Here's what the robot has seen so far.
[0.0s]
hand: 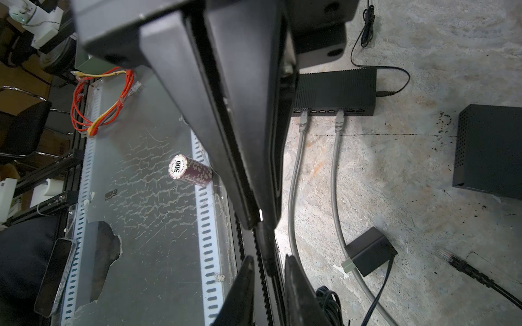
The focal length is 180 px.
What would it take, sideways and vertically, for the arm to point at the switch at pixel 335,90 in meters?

Right: 0.11 metres, then up: 0.05 metres.

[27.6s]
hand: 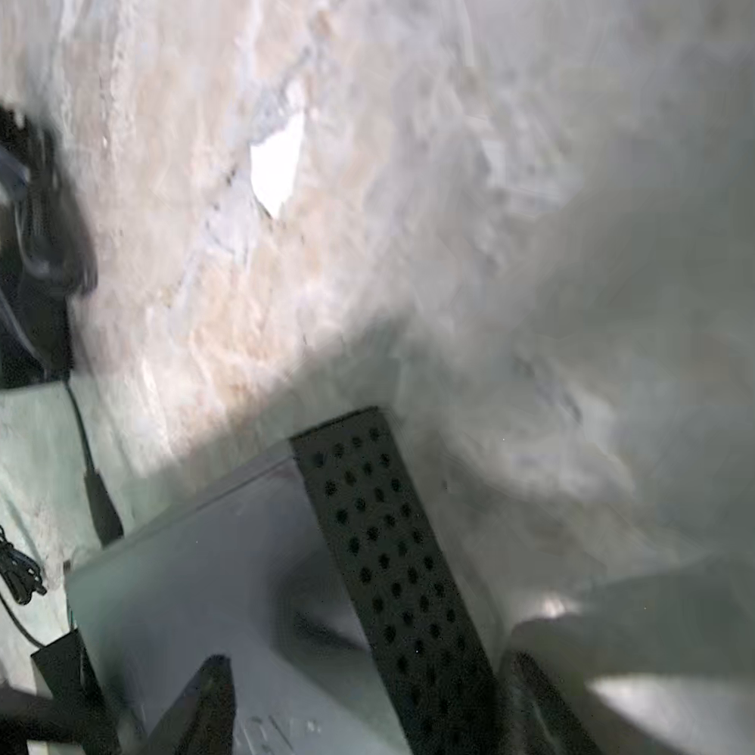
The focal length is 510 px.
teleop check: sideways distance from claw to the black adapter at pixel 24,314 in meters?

Left: 0.13 metres.

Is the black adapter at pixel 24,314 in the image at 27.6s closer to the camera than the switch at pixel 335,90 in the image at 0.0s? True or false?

True.

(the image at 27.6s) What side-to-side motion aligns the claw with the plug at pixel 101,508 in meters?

Left: 0.11 metres.

